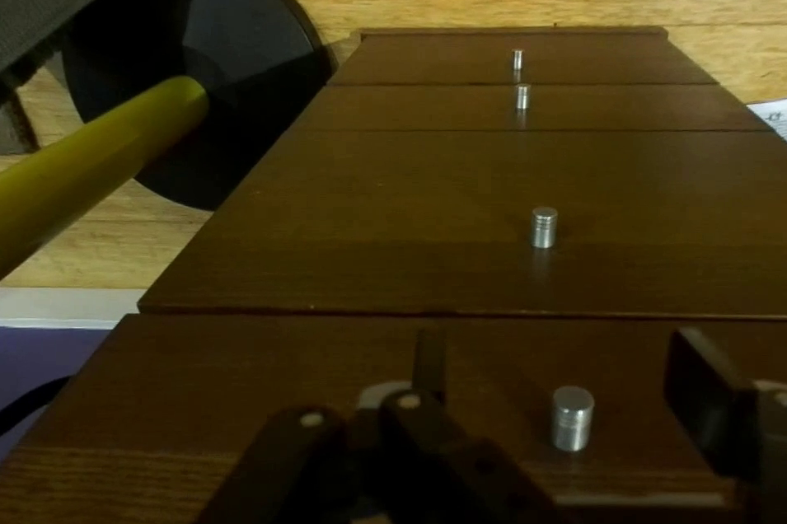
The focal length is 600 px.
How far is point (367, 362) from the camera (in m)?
0.221
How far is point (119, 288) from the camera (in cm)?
103.0
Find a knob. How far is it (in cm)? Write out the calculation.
Location: (573, 418)
Endpoints: (571, 452), (574, 386)
Apparent size = √((574 - 571)² + (452 - 386)²) = 66 px
True size ≈ 2.0 cm
Distance from the camera = focal length · true size / apparent size = 600 · 2.0 / 66 = 18.2 cm
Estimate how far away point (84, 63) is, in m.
0.776
